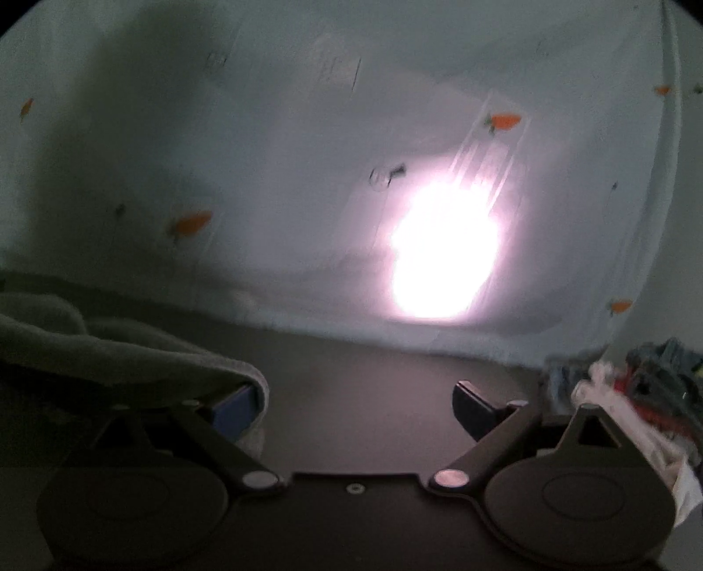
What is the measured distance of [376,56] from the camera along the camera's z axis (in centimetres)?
35.7

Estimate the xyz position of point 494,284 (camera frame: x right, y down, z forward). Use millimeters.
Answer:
(243, -33, 552)

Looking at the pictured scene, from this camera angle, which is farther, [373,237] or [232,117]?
[373,237]

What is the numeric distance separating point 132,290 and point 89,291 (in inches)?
3.82

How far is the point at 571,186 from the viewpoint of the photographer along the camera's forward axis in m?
0.47

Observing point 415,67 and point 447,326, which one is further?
point 447,326

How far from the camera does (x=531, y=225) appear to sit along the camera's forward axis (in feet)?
1.65

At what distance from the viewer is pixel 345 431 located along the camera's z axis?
0.36 m

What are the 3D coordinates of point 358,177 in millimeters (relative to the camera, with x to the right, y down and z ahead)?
(-1, -175, 430)

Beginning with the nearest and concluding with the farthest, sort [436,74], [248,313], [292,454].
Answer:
[292,454] < [436,74] < [248,313]

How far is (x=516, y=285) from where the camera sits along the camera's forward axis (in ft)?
1.85

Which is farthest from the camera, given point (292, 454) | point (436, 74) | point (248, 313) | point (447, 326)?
point (447, 326)

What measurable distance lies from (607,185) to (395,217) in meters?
0.44

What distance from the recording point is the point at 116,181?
1.170 ft

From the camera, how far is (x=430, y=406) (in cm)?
45.4

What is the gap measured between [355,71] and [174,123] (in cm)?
25.9

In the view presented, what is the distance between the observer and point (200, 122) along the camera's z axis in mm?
356

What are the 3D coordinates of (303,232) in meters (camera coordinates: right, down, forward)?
(-0.078, -0.099, 0.445)

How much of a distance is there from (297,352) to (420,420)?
0.21 m

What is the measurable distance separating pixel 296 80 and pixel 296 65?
2.2cm

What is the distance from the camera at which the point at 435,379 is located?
52.7 centimetres

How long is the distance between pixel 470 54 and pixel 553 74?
15.4 centimetres

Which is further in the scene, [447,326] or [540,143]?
[447,326]
